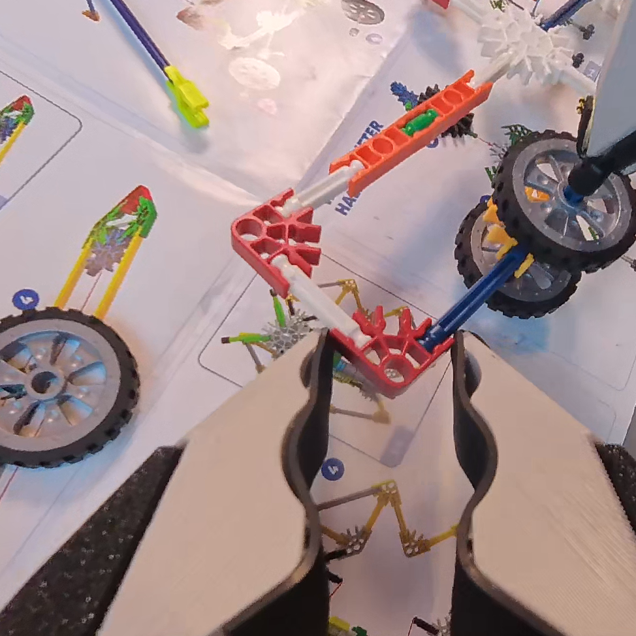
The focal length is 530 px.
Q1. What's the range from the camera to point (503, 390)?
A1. 10.5 centimetres

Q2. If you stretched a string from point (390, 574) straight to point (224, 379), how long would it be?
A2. 7.8 centimetres

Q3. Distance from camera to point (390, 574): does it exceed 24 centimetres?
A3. No

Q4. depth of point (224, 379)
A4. 16.7 centimetres

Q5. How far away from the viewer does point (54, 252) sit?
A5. 18.1 centimetres

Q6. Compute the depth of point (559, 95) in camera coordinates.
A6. 23.0 centimetres

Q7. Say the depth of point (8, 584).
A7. 14.1 centimetres

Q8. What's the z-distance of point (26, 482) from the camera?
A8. 15.2 centimetres

